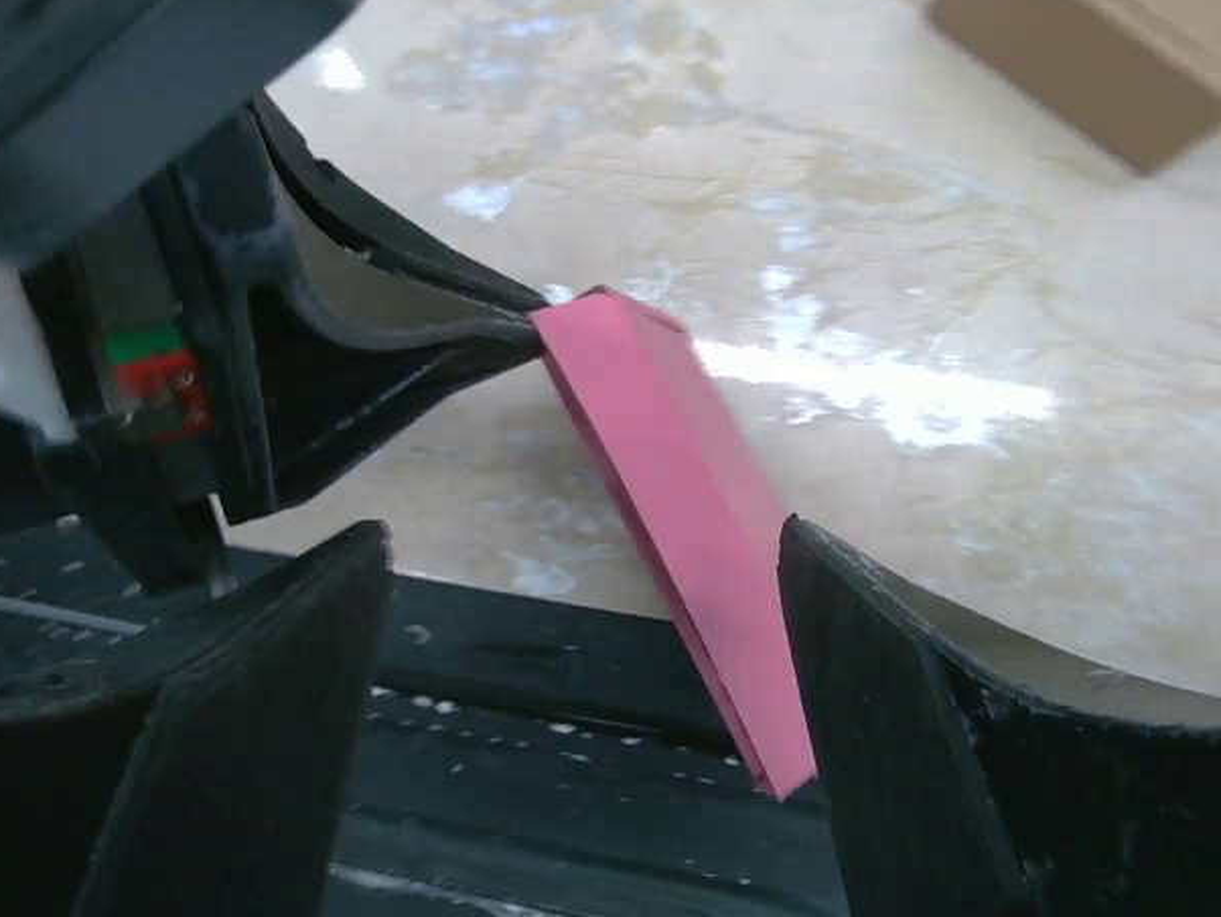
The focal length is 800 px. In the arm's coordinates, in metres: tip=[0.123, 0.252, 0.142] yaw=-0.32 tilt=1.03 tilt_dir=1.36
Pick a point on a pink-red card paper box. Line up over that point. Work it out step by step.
Pink-red card paper box: at (700, 510)
Spot straight below the gripper: (649, 547)
Gap right in the picture ~ 0.021 m
Gap up in the picture ~ 0.008 m
Picture right, in the arm's axes = (cos(yaw), sin(yaw)) = (cos(-0.32), sin(-0.32)) = (0.949, -0.315)
Picture up, in the arm's axes = (-sin(yaw), cos(yaw)) = (0.315, 0.949)
Move = gap right * picture right + gap up * picture up = 0.021 * (0.949, -0.315) + 0.008 * (0.315, 0.949) = (0.022, 0.001) m
Target = tip + move = (0.123, 0.252) + (0.022, 0.001) = (0.145, 0.253) m
Length of the move = sqrt(0.022**2 + 0.001**2) = 0.022 m
Lined up to begin with (within 0.02 m)? 0.022 >= 0.02, so no
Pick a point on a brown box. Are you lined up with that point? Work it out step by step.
Brown box: at (1106, 29)
Spot straight below the gripper: (649, 547)
Gap right in the picture ~ 0.139 m
Gap up in the picture ~ 0.148 m
Picture right, in the arm's axes = (cos(yaw), sin(yaw)) = (cos(-0.32), sin(-0.32)) = (0.949, -0.315)
Picture up, in the arm's axes = (-sin(yaw), cos(yaw)) = (0.315, 0.949)
Move = gap right * picture right + gap up * picture up = 0.139 * (0.949, -0.315) + 0.148 * (0.315, 0.949) = (0.179, 0.097) m
Target = tip + move = (0.123, 0.252) + (0.179, 0.097) = (0.302, 0.349) m
Length of the move = sqrt(0.179**2 + 0.097**2) = 0.204 m
Lined up (within 0.02 m)? 0.204 >= 0.02, so no
